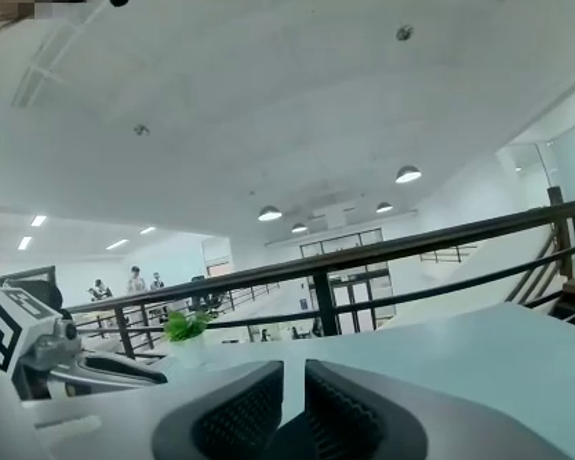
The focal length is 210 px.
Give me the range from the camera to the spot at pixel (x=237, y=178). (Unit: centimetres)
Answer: 498 centimetres or so.
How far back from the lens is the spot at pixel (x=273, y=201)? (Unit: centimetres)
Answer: The camera is 591 centimetres from the spot at pixel (x=273, y=201).
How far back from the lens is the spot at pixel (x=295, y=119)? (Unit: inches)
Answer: I'd say 143 inches.
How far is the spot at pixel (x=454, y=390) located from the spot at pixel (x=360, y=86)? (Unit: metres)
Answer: roughly 4.01 metres
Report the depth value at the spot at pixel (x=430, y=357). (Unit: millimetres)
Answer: 340 millimetres from the camera.
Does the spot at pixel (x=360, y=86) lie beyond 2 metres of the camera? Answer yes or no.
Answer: Yes.
